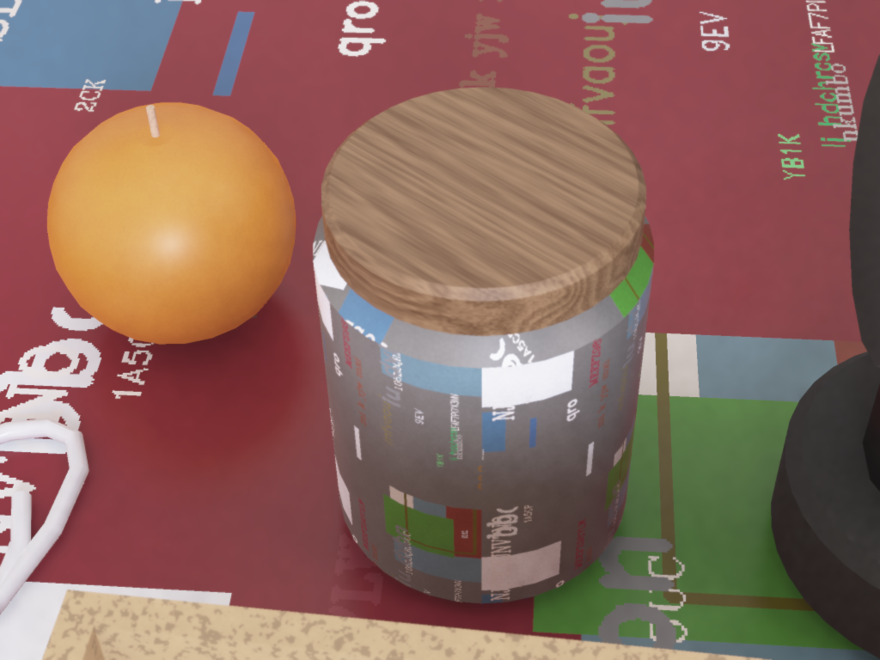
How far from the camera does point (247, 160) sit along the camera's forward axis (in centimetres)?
44.5

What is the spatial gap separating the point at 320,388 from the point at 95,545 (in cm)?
8.5

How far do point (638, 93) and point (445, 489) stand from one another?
251 mm

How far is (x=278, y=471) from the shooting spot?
0.441 meters

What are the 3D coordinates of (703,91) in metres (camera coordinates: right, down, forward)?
(0.101, -0.092, 0.567)

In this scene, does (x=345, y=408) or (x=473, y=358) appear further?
(x=345, y=408)

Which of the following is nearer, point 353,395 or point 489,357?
point 489,357

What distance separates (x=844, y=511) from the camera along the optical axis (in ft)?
1.258

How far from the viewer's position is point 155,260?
0.430 metres

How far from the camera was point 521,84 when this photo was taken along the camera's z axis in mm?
572

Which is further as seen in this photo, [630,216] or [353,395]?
[353,395]

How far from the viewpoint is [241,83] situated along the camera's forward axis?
22.68 inches

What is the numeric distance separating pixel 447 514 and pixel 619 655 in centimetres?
12.0

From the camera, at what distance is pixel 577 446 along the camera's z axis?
0.363m

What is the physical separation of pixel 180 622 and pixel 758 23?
416 mm

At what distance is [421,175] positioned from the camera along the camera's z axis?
349 mm

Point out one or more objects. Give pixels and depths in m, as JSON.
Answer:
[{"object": "jar", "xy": [483, 338], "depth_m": 0.332}]

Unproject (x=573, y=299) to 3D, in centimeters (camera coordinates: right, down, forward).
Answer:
(3.0, -0.7, 32.9)
